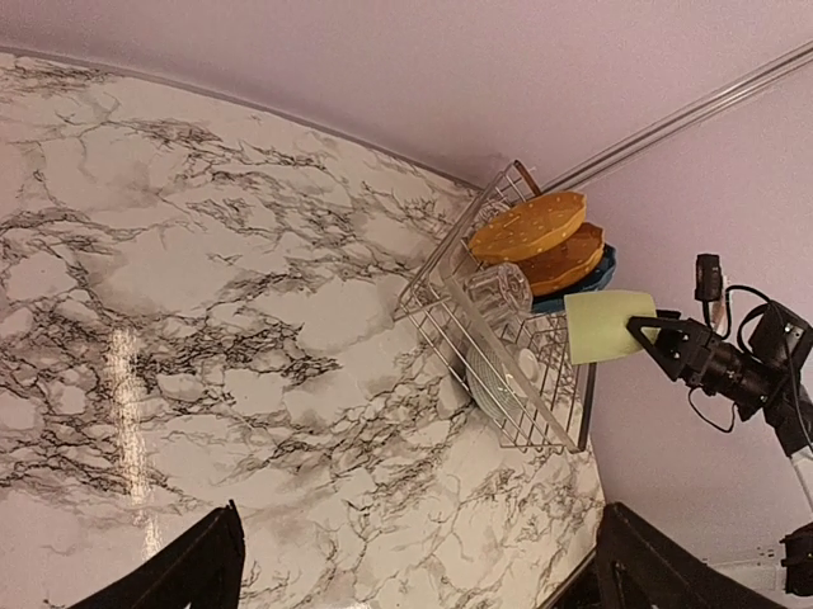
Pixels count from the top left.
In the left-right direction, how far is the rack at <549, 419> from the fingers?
6.0 inches right.
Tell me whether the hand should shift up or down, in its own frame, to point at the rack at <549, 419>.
Down.
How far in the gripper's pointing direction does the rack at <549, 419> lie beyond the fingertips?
12.2 inches.
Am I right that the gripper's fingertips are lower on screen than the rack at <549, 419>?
Yes.
